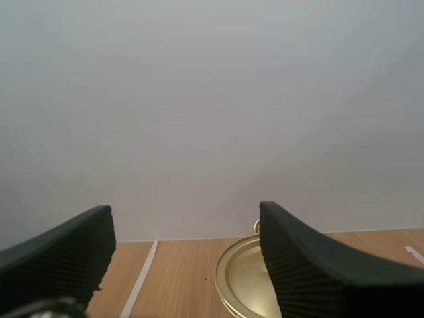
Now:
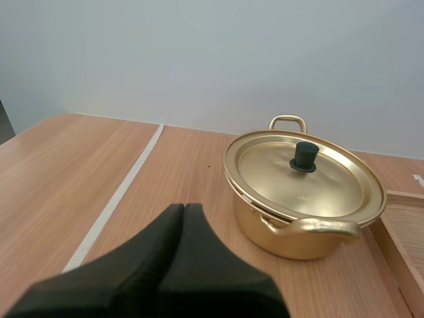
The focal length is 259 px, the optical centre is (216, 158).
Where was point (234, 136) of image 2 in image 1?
[226, 240]
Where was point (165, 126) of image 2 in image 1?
[159, 242]
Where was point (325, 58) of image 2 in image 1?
[289, 158]
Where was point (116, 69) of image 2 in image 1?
[108, 198]
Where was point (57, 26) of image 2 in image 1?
[56, 172]
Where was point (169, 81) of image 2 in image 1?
[158, 201]
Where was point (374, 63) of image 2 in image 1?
[332, 155]
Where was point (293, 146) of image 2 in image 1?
hidden
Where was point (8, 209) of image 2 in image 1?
out of view
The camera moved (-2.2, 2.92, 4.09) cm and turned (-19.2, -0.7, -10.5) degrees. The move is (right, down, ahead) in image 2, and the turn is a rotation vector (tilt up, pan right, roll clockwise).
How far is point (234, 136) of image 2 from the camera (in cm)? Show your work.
Same point in image 1: (226, 240)
Lens distortion: small
With the camera's turn undone = (226, 240) rotated by (19.2, 0.7, 10.5) degrees = (222, 152)
Parallax in y = 152 − 136 = 16 px
Pixels from centre = 152 − 158 = -6 px
Depth = (focal length × move down − pixels from centre × move ahead) ÷ parallax = (259 × 2.92 − (-6) × 4.09) ÷ 16 = (756.28 − (-24.54)) ÷ 16 = 780.82 ÷ 16 = 48.8 cm
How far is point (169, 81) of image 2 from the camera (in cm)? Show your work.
Same point in image 1: (158, 201)
Lens distortion: small
With the camera's turn undone = (158, 201) rotated by (19.2, 0.7, 10.5) degrees = (162, 103)
Parallax in y = 103 − 81 = 22 px
Pixels from centre = 103 − 158 = -55 px
Depth = (focal length × move down − pixels from centre × move ahead) ÷ parallax = (259 × 2.92 − (-55) × 4.09) ÷ 22 = (756.28 − (-224.95)) ÷ 22 = 981.23 ÷ 22 = 44.6 cm
